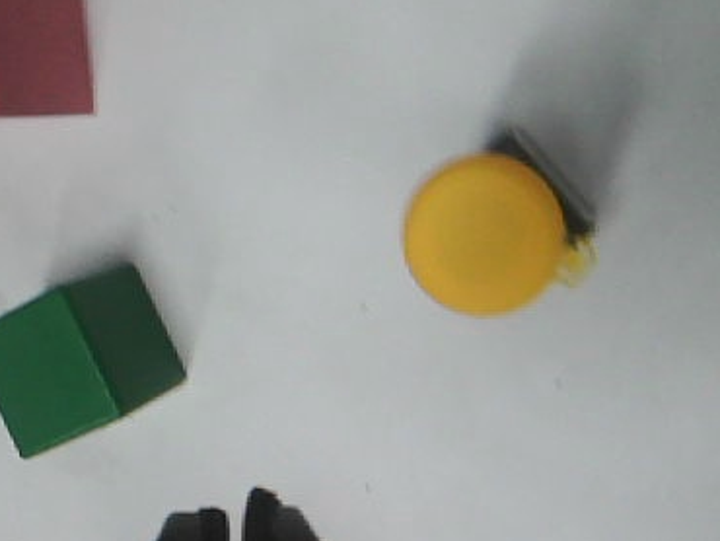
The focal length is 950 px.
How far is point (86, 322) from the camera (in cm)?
31.2
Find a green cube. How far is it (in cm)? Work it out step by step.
Location: (80, 357)
Endpoints: (46, 295), (106, 421)
Apparent size = √((106 − 46)² + (421 − 295)²) = 140 px
True size ≈ 4.6 cm
Distance = focal length × true size / apparent size = 950 × 4.6 / 140 = 31.2 cm
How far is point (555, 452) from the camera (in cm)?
30.0
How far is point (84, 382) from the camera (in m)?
0.314
